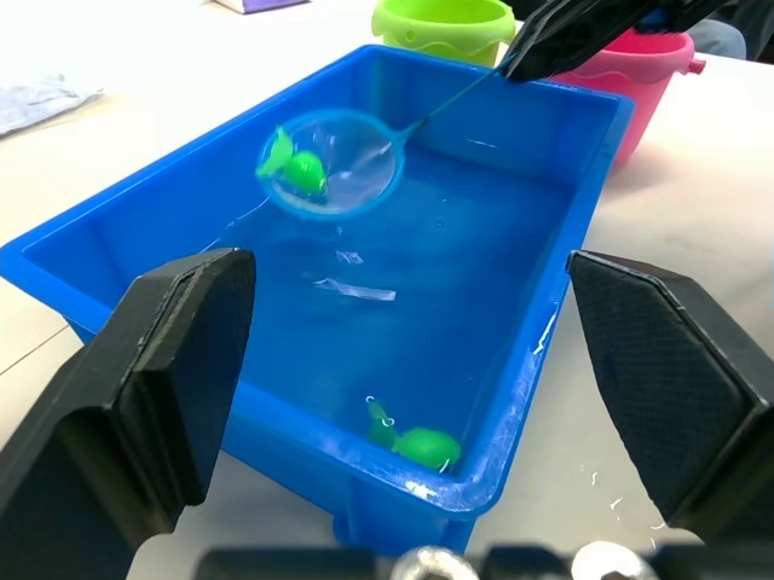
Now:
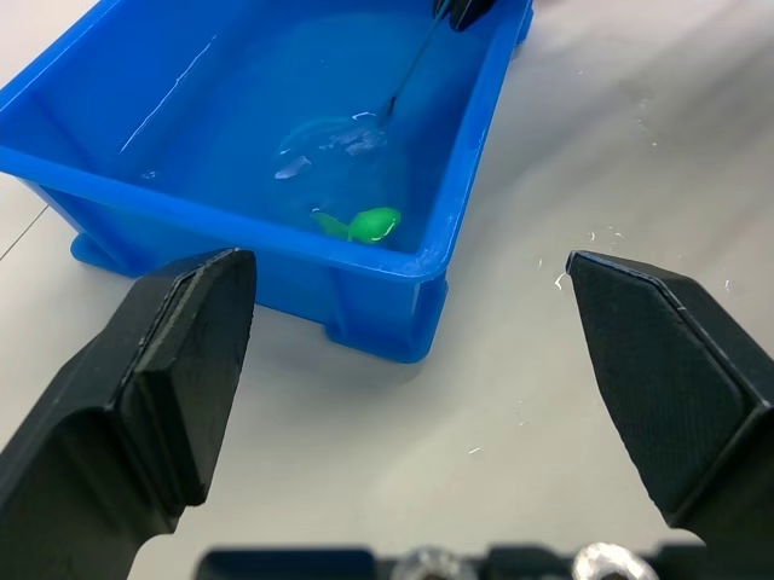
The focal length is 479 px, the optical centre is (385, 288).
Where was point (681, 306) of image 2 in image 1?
on the gripper
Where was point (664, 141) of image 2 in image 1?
[747, 300]
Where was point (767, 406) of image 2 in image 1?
on the gripper
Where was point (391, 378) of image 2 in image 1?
hidden
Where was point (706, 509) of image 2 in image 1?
on the gripper
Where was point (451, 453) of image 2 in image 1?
out of view
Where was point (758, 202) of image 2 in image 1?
out of view
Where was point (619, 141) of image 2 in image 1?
hidden
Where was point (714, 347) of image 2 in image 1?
on the gripper
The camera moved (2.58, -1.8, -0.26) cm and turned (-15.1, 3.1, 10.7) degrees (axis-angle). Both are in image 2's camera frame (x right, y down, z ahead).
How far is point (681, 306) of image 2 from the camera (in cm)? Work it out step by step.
Same point in image 1: it moves with the camera, so can't triangulate
Estimated depth ≈ 6.8 cm
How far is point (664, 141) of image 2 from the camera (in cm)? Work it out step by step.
Same point in image 1: (747, 300)
Lens distortion: too large to triangulate
Estimated depth ≈ 28.3 cm
